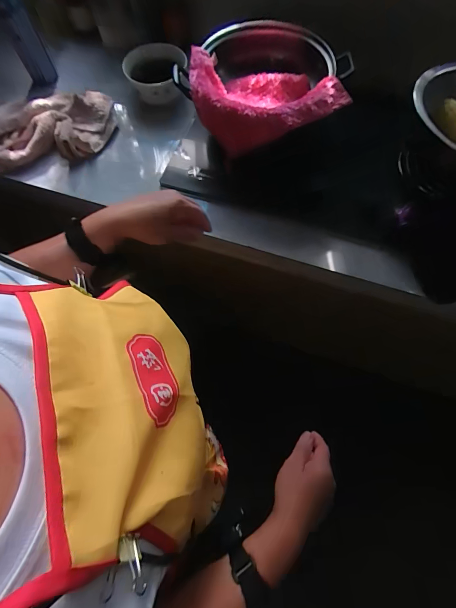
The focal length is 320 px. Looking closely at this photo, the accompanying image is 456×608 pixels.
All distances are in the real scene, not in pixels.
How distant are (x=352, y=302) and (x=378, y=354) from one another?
0.249 meters

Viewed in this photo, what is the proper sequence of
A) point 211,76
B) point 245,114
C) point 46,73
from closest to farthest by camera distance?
point 245,114
point 211,76
point 46,73

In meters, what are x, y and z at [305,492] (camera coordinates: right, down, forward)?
(0.099, 0.237, 0.408)

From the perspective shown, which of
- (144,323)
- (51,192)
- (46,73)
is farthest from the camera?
(46,73)

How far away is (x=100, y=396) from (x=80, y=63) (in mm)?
1043

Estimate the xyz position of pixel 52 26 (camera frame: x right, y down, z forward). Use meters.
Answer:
(-0.475, -0.752, 0.833)

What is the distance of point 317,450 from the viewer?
0.463 meters

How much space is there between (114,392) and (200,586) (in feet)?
0.922

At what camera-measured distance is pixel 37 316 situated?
9.29 inches

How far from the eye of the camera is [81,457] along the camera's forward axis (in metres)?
0.199

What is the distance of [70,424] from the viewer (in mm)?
203

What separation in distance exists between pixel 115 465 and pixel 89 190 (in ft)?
2.122

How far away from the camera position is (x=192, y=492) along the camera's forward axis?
0.871 ft

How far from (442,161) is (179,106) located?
1.886ft

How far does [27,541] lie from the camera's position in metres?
0.162

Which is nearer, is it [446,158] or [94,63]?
[446,158]

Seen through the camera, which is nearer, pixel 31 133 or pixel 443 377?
pixel 31 133

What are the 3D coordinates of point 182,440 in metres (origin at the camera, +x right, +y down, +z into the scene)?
(-0.039, 0.119, 0.281)

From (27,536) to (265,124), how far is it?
0.602 meters

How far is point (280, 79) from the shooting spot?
630 millimetres

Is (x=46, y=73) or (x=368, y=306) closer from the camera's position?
(x=368, y=306)

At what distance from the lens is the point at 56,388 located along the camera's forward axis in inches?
8.24

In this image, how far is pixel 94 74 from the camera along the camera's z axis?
88.1 centimetres
